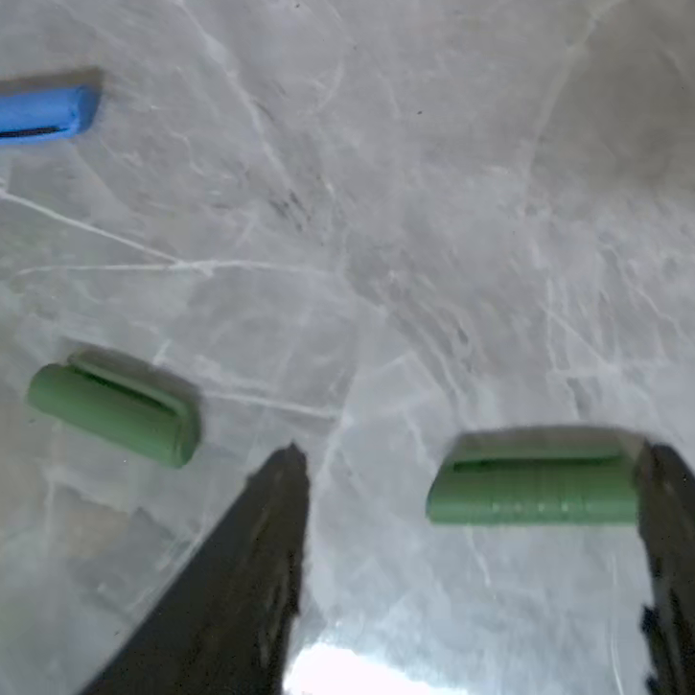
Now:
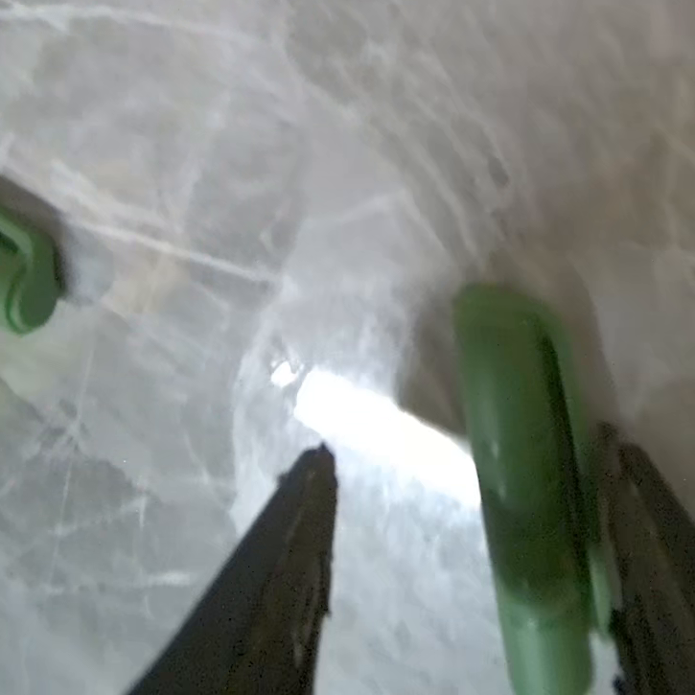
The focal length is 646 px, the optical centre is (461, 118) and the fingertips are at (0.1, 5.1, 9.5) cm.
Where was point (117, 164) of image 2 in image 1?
[239, 353]
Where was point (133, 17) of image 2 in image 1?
[254, 265]
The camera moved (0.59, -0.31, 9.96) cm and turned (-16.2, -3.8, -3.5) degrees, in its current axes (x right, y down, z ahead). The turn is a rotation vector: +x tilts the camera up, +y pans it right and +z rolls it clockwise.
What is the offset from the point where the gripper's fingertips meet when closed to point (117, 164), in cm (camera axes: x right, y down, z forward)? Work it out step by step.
Same point in image 1: (239, 353)
Lens distortion: small
Corrected for the turn = (239, 353) rotated by (16.2, 3.8, 3.5) degrees = (289, 147)
Parallax in x = 289 - 117 = 172 px
Pixels from centre = 289 - 461 = -172 px
Depth = (focal length · move right - pixels from centre · move ahead) / parallax = (646 · 0.59 - (-172) · 9.96) / 172 = (381.14 - (-1713.12)) / 172 = 2094.26 / 172 = 12.2 cm
Right of the camera = (x - centre x) · depth / focal length = (117 - 461) · 12.2 / 646 = -6.5 cm
Down from the camera = (y - centre y) · depth / focal length = (164 - 118) · 12.2 / 646 = 0.9 cm
From the fingertips = (right, down, depth) - fingertips = (-6.5, 0.9, 12.2) - (0.1, 5.1, 9.5) = (-6.6, -4.2, 2.7) cm
Between the fingers? no
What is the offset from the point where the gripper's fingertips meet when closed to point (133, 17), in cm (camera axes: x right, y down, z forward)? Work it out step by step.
Same point in image 1: (254, 265)
Lens distortion: small
Corrected for the turn = (254, 265) rotated by (16.2, 3.8, 3.5) degrees = (302, 68)
Parallax in x = 302 - 133 = 169 px
Pixels from centre = 302 - 461 = -159 px
Depth = (focal length · move right - pixels from centre · move ahead) / parallax = (646 · 0.59 - (-159) · 9.96) / 169 = (381.14 - (-1583.64)) / 169 = 1964.78 / 169 = 11.6 cm
Right of the camera = (x - centre x) · depth / focal length = (133 - 461) · 11.6 / 646 = -5.9 cm
Down from the camera = (y - centre y) · depth / focal length = (17 - 118) · 11.6 / 646 = -1.8 cm
From the fingertips = (right, down, depth) - fingertips = (-5.9, -1.8, 11.6) - (0.1, 5.1, 9.5) = (-6.0, -6.9, 2.1) cm
Between the fingers? no
